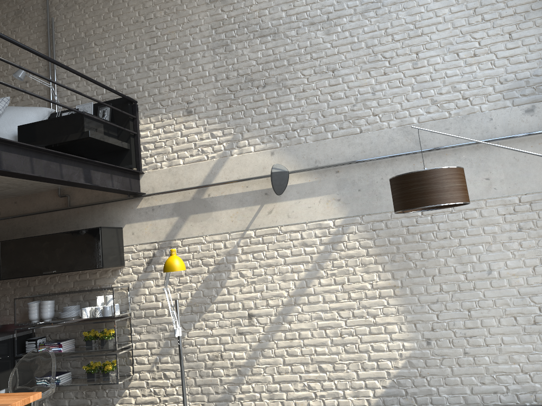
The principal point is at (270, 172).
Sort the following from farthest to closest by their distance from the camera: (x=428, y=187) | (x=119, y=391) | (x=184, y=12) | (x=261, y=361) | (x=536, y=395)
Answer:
1. (x=184, y=12)
2. (x=119, y=391)
3. (x=261, y=361)
4. (x=536, y=395)
5. (x=428, y=187)

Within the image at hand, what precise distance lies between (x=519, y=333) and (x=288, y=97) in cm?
300

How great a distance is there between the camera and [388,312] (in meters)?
4.26

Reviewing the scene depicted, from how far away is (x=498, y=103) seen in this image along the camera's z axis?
4.23 metres

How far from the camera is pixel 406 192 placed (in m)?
3.45

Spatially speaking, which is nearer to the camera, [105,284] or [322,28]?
[322,28]

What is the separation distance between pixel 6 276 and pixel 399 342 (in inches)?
162

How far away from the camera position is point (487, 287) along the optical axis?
406cm

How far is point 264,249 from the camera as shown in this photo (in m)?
4.67

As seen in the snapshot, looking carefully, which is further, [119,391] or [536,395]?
[119,391]

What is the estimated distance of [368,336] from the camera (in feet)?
14.1

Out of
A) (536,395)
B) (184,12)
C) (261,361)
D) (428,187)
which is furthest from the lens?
(184,12)

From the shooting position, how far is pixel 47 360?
3.62 meters

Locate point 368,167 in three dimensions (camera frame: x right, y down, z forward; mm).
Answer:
(929, -45, 4482)

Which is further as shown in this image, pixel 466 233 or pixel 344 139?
pixel 344 139

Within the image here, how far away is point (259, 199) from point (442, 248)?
1.79 metres

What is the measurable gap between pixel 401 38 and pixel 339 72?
68cm

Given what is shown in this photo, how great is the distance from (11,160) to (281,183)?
226 centimetres

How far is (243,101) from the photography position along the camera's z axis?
16.2 ft

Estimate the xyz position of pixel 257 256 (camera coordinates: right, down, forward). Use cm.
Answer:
(-13, 84, 468)

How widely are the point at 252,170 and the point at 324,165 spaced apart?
29.5 inches

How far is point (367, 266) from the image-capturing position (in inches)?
172

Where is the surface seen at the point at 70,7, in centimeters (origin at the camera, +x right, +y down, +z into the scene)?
(-248, -204, 577)
